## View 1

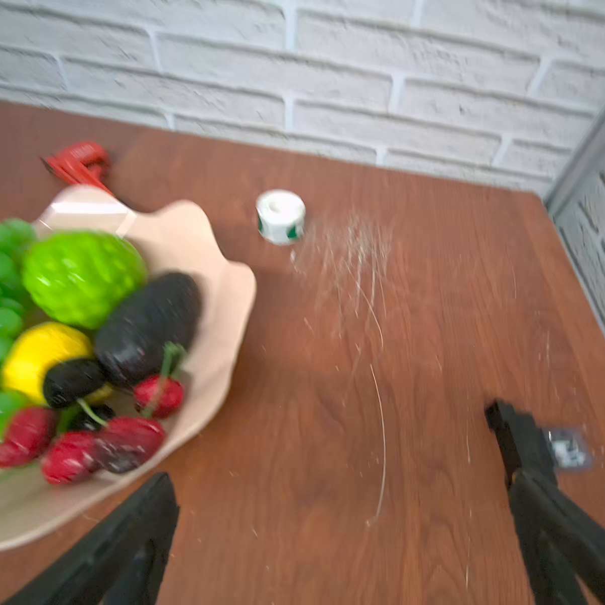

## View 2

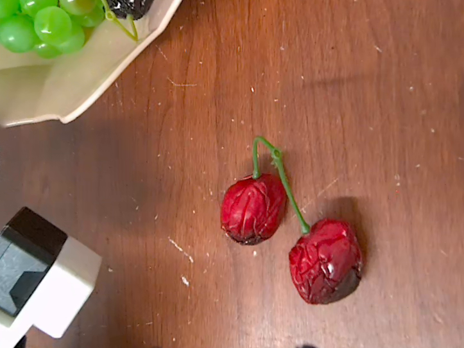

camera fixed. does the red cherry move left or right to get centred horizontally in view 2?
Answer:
left
